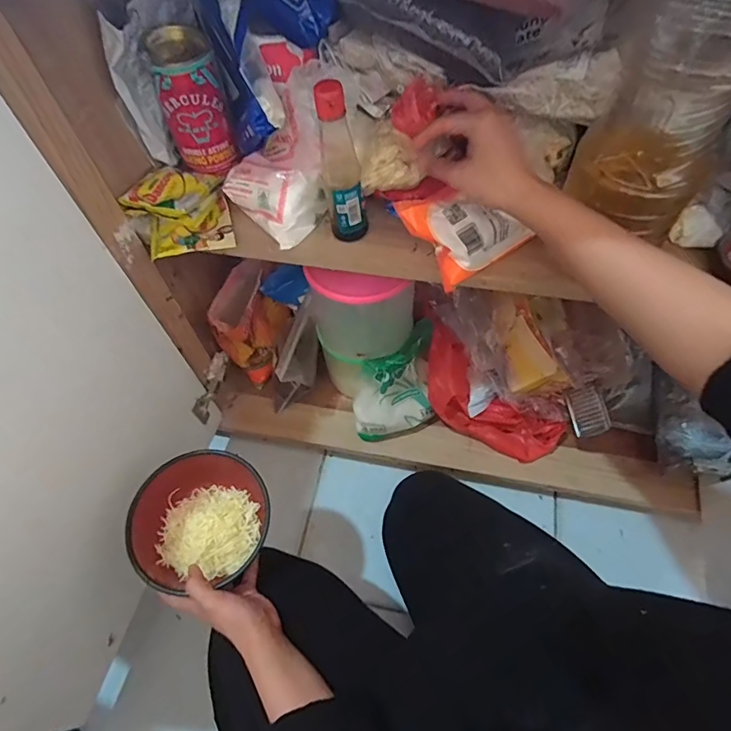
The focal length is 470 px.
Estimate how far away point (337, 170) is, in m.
0.442
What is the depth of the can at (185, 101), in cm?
52.5
